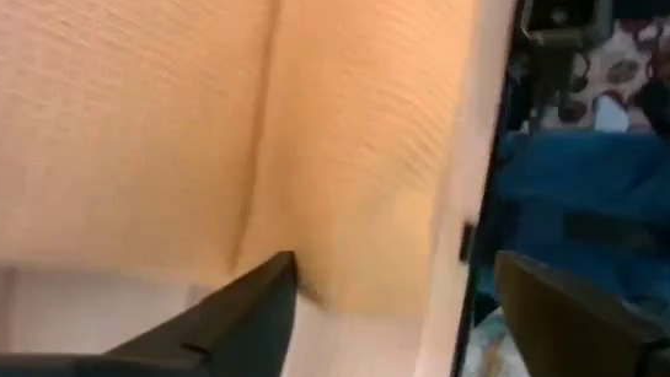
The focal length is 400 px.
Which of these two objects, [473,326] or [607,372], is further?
[473,326]

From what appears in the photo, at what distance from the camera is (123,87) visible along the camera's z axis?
10.5 centimetres

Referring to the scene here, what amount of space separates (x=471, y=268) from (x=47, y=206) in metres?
0.220

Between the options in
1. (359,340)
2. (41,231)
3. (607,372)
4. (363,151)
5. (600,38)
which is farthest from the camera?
(600,38)

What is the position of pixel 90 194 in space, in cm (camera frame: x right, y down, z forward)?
(-6.0, 0.2, 10.2)

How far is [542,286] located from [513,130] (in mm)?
212

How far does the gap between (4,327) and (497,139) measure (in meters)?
0.256

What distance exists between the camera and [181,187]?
0.385ft

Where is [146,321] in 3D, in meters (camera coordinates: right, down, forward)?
(-0.053, 0.037, 0.114)

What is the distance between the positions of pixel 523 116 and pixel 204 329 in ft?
0.848

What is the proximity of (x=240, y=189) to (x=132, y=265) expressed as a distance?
3.8 centimetres

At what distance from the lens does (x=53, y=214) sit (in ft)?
0.318

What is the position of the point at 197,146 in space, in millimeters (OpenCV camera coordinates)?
(-40, -12, 120)

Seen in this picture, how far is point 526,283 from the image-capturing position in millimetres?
86

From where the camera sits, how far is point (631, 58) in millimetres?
1414

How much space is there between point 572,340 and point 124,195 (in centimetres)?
10.9

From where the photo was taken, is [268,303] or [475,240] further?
[475,240]

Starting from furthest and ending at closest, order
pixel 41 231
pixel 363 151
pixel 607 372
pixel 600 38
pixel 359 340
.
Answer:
pixel 600 38, pixel 359 340, pixel 363 151, pixel 41 231, pixel 607 372

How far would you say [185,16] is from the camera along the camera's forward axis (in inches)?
4.48

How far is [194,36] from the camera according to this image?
0.381 feet

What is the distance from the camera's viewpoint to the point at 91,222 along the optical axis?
0.103 metres

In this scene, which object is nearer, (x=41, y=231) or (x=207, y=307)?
(x=207, y=307)

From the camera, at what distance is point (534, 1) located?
0.252 metres
